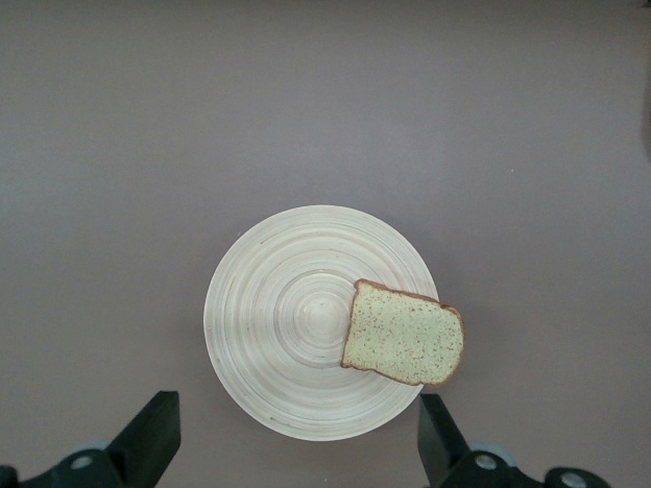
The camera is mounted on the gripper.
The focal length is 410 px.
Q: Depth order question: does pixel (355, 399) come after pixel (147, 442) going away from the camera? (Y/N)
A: Y
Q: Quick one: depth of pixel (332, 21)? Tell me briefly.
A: Approximately 0.529 metres.
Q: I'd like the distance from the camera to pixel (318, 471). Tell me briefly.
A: 0.552 metres.
